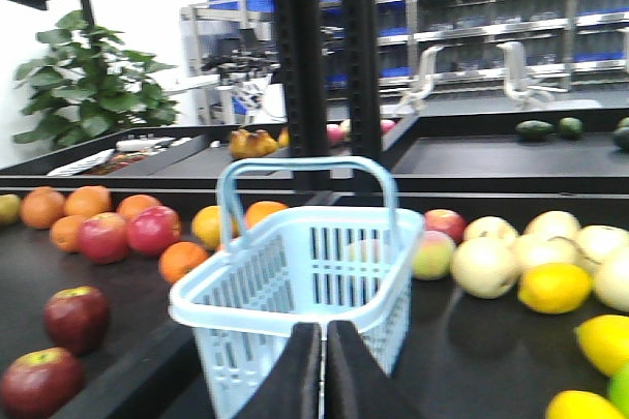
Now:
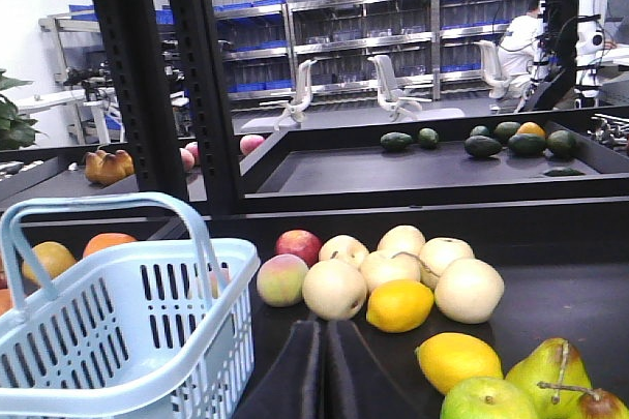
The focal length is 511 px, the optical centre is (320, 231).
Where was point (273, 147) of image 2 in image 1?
[407, 131]
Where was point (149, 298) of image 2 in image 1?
[315, 258]
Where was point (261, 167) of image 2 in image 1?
[394, 150]
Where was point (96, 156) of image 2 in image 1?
[239, 135]
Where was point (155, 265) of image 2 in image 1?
[324, 228]
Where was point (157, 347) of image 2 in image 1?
[318, 302]
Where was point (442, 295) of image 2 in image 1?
[603, 281]
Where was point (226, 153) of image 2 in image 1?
[374, 133]
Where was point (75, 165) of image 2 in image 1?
[217, 142]
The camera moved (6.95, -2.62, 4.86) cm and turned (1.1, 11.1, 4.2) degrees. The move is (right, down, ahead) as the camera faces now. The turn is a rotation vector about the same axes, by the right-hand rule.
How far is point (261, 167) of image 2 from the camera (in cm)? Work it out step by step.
In image 1: (394, 150)
Lens distortion: small
Without the rotation = (394, 150) rotated by (-1.1, -11.1, -4.2) degrees = (289, 159)
Parallax in x = 289 - 261 = 28 px
Pixels from centre = 289 - 320 = -31 px
Depth = (focal length * move right - pixels from centre * move ahead) / parallax = (511 * 6.95 - (-31) * 4.86) / 28 = (3551.45 - (-150.66)) / 28 = 3702.11 / 28 = 132.2 cm
